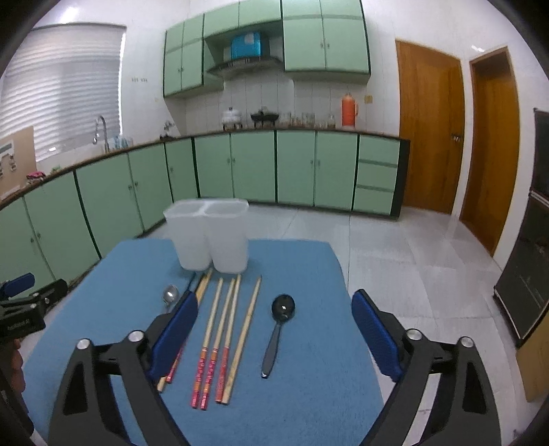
Tell me how far into the scene the surface at x=241, y=381 sits, measured from the camera. Use metres. A rough figure will do. Number only.
0.2
Tell me how far into the scene the surface at x=245, y=297 sits, measured from the camera. Use metres. A rough figure will do. Number only.
0.3
Tell me how far into the scene the surface at x=162, y=82 sits, measured from the camera. Use metres. A rough figure will do. Number only.
1.8
Tell me how far into the scene the surface at x=265, y=153 sits, measured from the camera. Use metres. A rough figure will do. Number only.
1.9
